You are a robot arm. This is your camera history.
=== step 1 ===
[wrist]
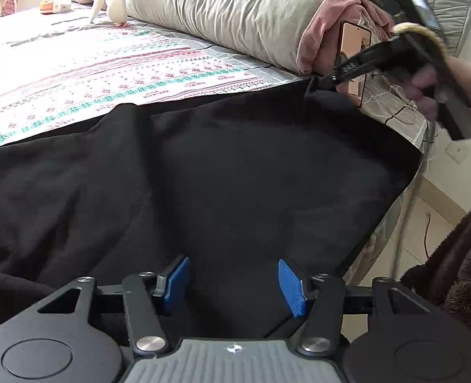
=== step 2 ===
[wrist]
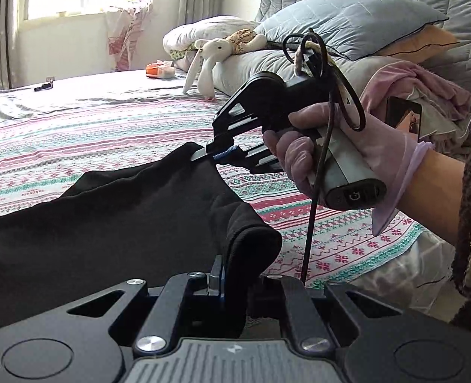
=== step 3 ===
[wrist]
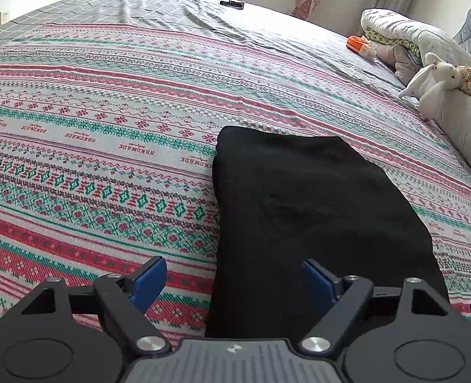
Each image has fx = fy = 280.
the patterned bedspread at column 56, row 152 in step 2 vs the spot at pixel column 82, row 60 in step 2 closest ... The patterned bedspread at column 56, row 152 in step 2
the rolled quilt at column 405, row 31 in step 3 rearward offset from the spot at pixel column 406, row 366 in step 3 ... 0.85 m
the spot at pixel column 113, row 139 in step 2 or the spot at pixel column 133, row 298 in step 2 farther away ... The spot at pixel column 113, row 139 in step 2
